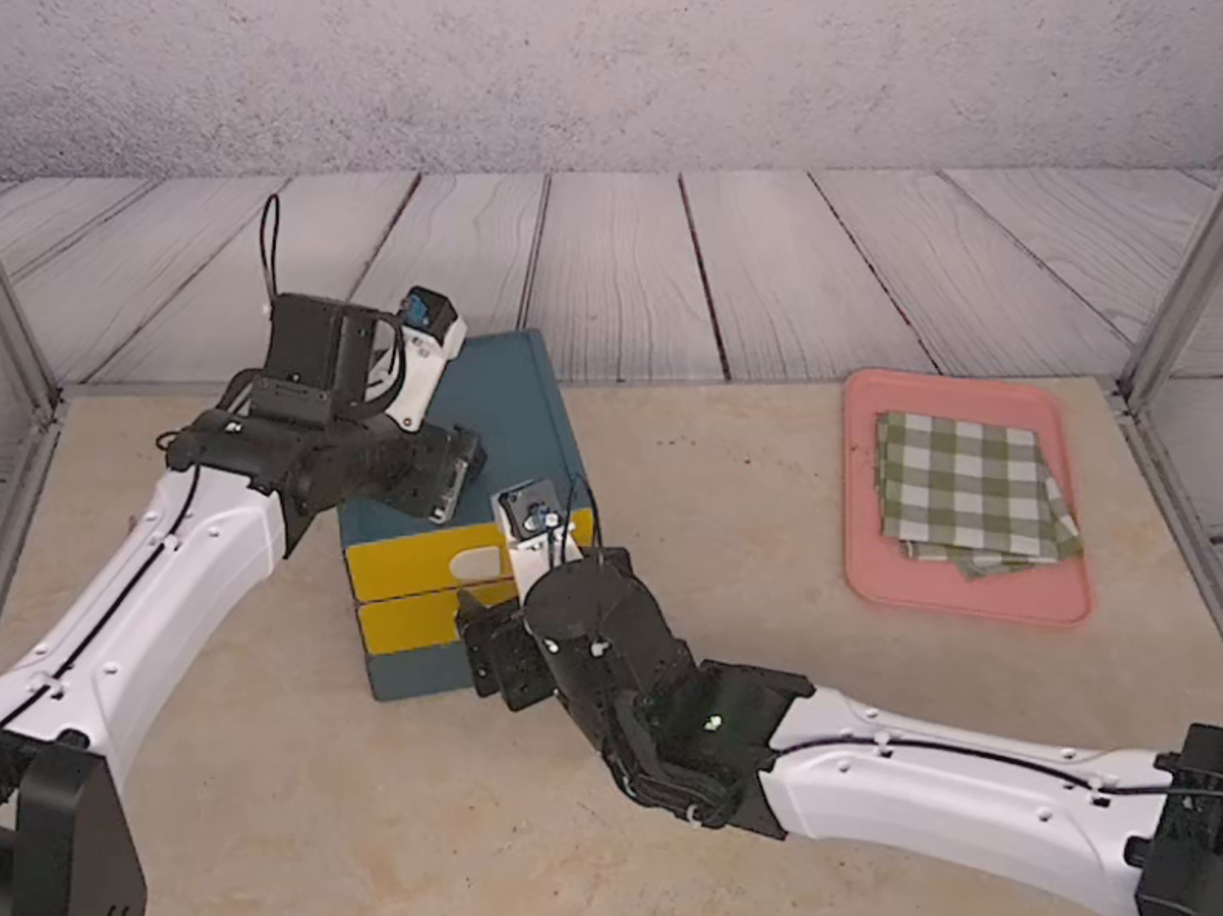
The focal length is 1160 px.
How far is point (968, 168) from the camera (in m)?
1.081
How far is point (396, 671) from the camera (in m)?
0.959
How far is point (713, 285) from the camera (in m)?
1.180
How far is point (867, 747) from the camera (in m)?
0.560
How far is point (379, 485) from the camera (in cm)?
79.1
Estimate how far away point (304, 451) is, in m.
0.624
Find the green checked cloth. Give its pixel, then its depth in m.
(964, 493), 1.127 m
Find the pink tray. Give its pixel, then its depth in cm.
(1057, 591), 106.4 cm
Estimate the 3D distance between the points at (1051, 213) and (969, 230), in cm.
7.6
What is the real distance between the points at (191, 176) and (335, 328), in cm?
49.1
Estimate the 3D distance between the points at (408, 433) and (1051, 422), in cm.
74.1
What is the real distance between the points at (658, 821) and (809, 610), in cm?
25.4
